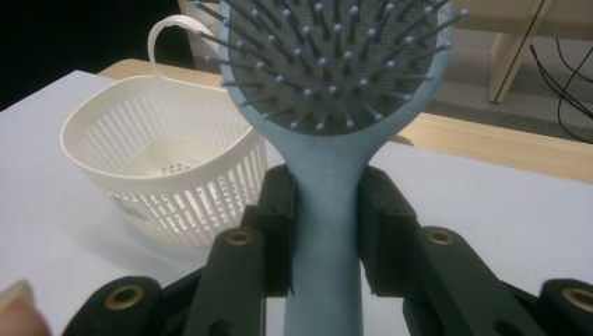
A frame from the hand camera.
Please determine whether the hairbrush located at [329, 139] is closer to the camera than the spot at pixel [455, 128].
yes
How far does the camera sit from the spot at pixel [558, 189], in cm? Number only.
29.2
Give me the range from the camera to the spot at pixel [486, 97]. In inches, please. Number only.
59.3
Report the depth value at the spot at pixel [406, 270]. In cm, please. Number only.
7.4
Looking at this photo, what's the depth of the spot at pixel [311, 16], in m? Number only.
0.081
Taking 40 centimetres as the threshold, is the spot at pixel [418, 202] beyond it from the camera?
no
